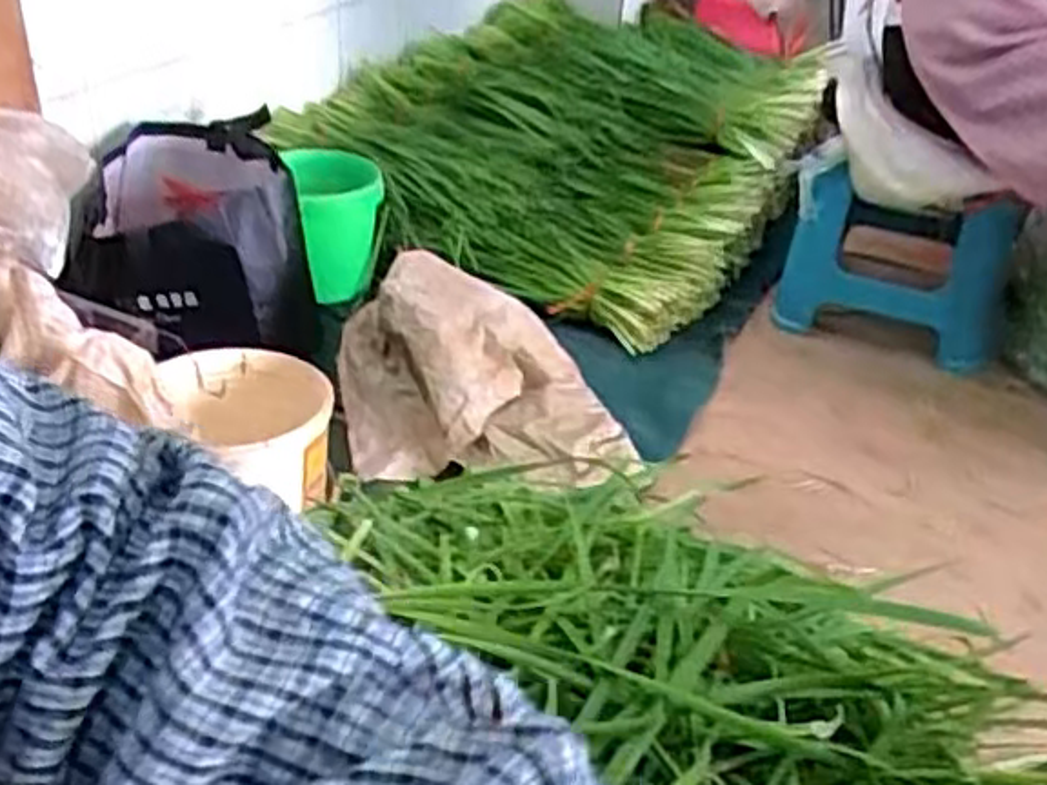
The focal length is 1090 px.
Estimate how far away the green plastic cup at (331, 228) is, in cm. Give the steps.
Edge pixels: (313, 148), (350, 302)
Actual size ≈ 21.9 cm
Apparent size = sqrt((350 - 313)^2 + (302 - 148)^2) = 158 px
Distance = focal length * actual size / apparent size = 1090 * 21.9 / 158 = 151.1 cm
